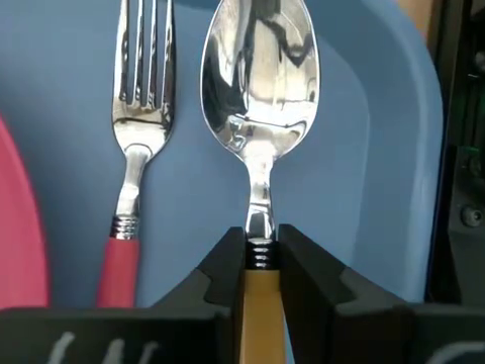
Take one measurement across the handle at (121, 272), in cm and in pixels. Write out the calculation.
True span ≈ 1.3 cm
Edges: (103, 271), (136, 274)
Span in pixels = √((136 − 103)² + (274 − 271)²) = 33 px
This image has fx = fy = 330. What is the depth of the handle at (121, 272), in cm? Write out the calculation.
Depth = focal length × true span / span in pixels = 330 × 1.3 / 33 = 13.0 cm
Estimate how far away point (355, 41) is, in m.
0.139
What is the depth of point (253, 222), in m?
0.101
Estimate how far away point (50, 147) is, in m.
0.131
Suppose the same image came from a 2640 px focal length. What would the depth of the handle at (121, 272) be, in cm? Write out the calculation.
Depth = focal length × true span / span in pixels = 2640 × 1.3 / 33 = 104.0 cm
